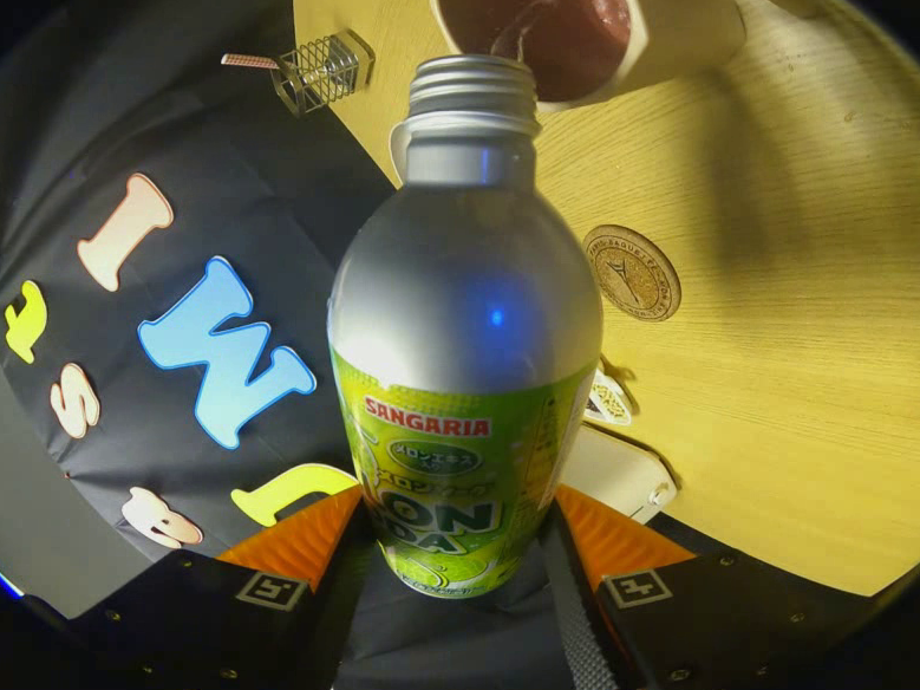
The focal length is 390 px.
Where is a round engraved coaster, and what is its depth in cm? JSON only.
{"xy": [632, 272], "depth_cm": 31.8}
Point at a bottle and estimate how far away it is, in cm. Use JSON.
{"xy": [465, 368], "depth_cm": 7.0}
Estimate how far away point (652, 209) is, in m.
0.25
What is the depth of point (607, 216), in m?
0.30
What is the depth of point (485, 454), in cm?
8.1
